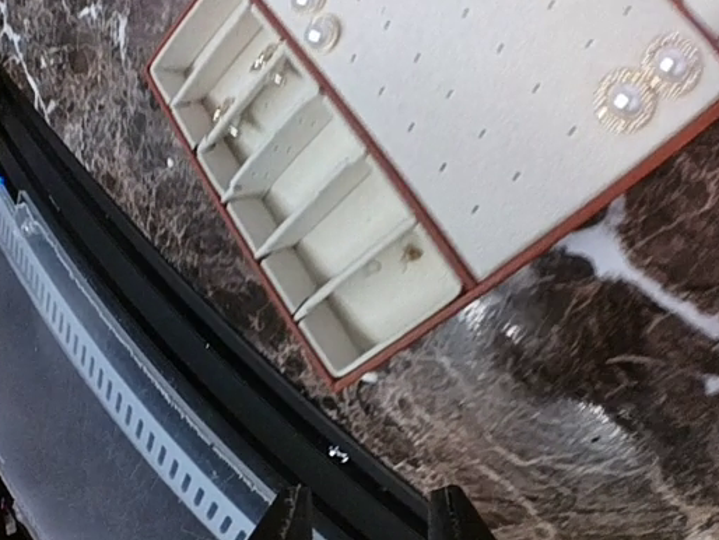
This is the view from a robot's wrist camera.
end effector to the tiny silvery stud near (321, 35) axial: 9 cm
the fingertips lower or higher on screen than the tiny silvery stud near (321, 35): lower
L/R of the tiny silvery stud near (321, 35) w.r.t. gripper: left
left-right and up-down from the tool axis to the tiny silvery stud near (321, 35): 2 cm to the left and 9 cm up
